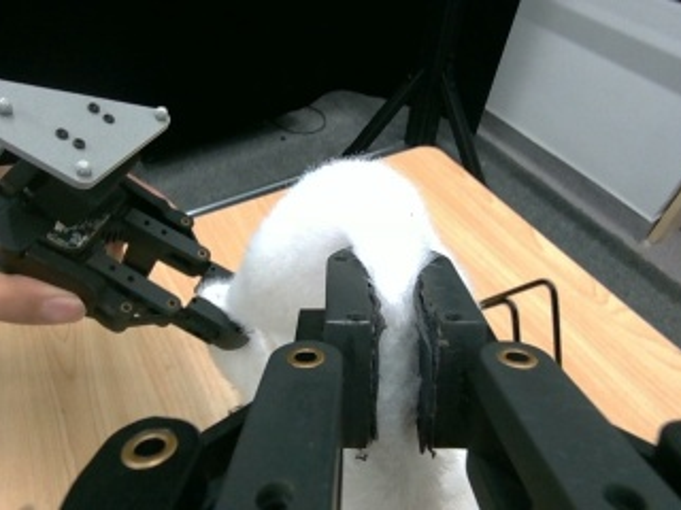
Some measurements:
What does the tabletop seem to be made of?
It seems to be made of light-coloured wood or a wood-look laminate.

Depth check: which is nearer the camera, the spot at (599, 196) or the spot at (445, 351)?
spot at (445, 351)

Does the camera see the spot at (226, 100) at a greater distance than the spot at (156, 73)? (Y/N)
Y

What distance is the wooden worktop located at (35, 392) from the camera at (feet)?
1.2

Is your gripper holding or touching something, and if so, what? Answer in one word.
Plush

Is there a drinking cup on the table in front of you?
No, there isn't.

